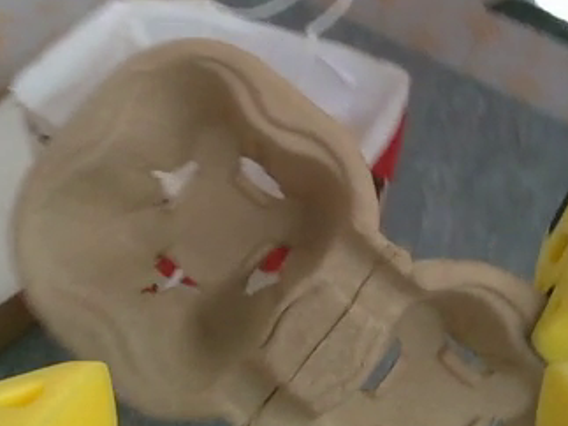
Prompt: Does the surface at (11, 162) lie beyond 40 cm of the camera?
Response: yes

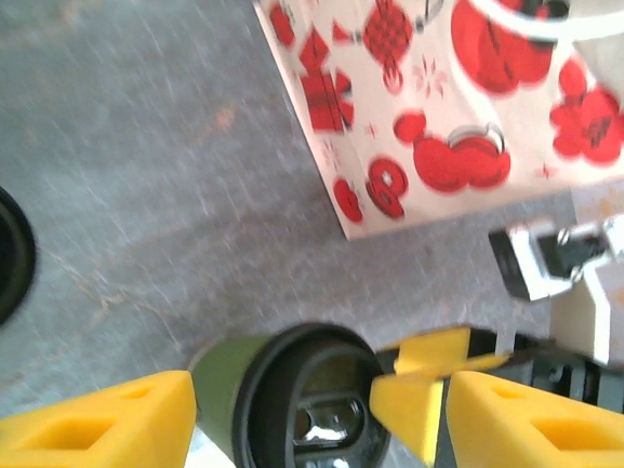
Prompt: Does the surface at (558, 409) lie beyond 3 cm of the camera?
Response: yes

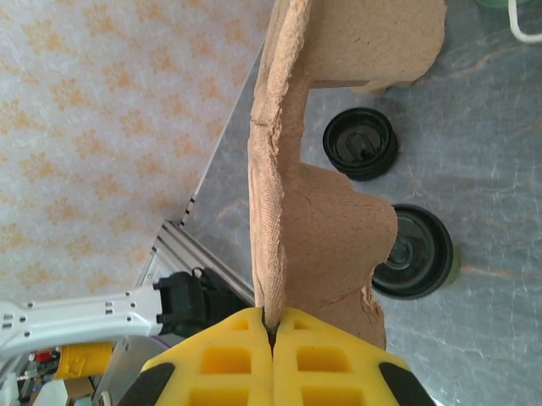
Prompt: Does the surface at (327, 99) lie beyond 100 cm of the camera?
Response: no

